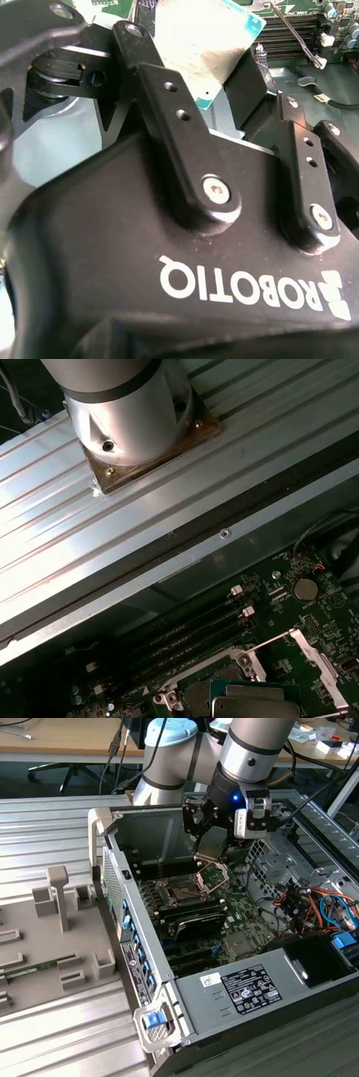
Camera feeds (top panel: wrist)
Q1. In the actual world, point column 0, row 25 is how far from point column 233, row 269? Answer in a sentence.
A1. The distance of point column 0, row 25 from point column 233, row 269 is about 9.0 cm.

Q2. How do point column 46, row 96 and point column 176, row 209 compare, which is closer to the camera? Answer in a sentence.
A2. Of point column 46, row 96 and point column 176, row 209, the camera is closer to point column 176, row 209.

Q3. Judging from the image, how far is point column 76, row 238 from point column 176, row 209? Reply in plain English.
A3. Straight-line distance, point column 76, row 238 to point column 176, row 209: 2.4 cm.

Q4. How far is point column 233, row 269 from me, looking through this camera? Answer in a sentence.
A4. Along the camera's viewing axis, point column 233, row 269 is 7.0 cm out.

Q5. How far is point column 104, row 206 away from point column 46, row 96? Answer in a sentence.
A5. Going straight from point column 104, row 206 to point column 46, row 96 covers 6.9 cm.

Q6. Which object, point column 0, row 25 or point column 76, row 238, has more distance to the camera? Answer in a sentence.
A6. In terms of distance to the camera, between point column 0, row 25 and point column 76, row 238 the larger belongs to point column 0, row 25.

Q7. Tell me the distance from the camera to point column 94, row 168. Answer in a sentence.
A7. The range from the camera to point column 94, row 168 is 7.5 cm.

